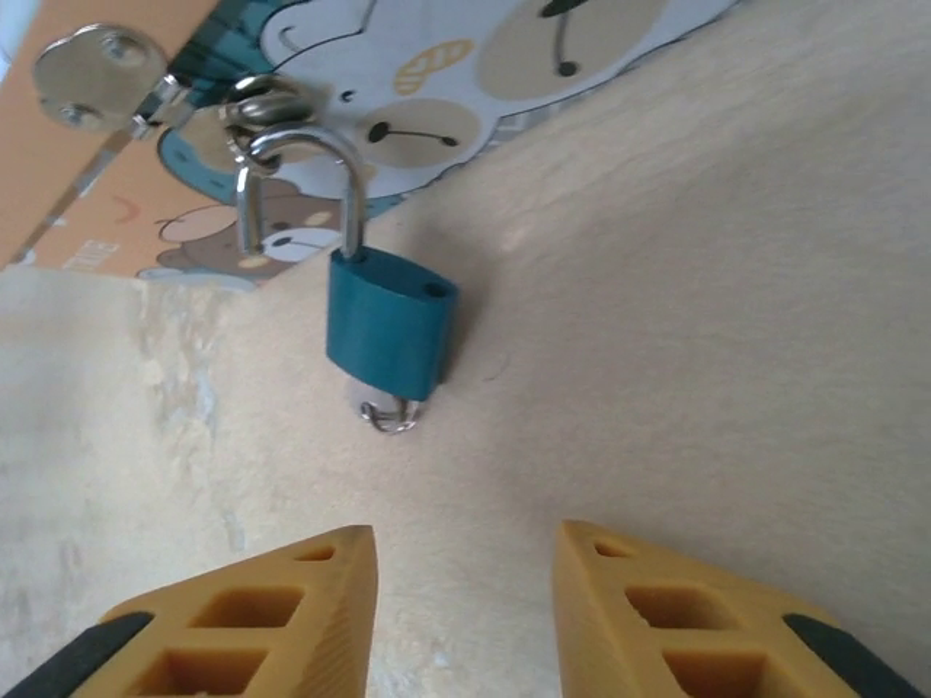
In the plane normal to the approach direction, the tool must move to align with the tiny teal padlock at [387, 322] by 0.01m to the left and 0.03m up.
